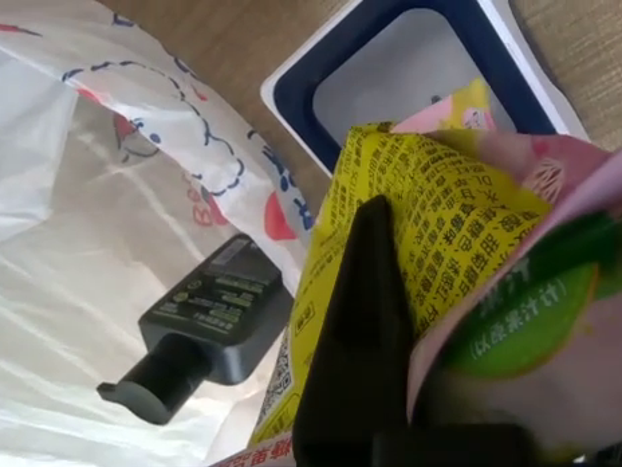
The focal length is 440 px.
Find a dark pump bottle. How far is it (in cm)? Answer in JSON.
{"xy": [211, 328], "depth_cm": 23.4}
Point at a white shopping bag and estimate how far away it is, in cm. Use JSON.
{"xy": [107, 172], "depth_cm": 32.3}
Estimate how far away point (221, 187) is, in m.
0.194
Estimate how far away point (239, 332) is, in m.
0.234
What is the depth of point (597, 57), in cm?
18.9
